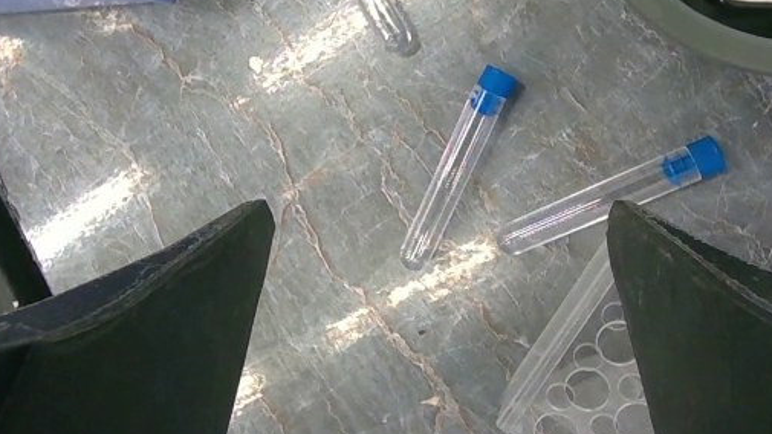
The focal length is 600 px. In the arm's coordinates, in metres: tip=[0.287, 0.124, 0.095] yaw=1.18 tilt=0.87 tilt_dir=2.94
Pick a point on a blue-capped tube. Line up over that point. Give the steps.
Blue-capped tube: pixel (694, 162)
Going straight down, the gripper lands at: (486, 187)
Gap right in the image ≈ 0.074 m
Gap up in the image ≈ 0.011 m
Image right, in the arm's axes = (cos(yaw), sin(yaw)) = (cos(1.18), sin(1.18)) = (0.381, 0.925)
Image up, in the arm's axes = (-sin(yaw), cos(yaw)) = (-0.925, 0.381)
Move = gap right * image right + gap up * image up = 0.074 * (0.381, 0.925) + 0.011 * (-0.925, 0.381) = (0.018, 0.073) m
New position = tip + move = (0.287, 0.124) + (0.018, 0.073) = (0.305, 0.197) m
Distance to move = sqrt(0.018^2 + 0.073^2) = 0.075 m
Lined up to begin with (within 0.02 m)? 0.075 >= 0.02, so no
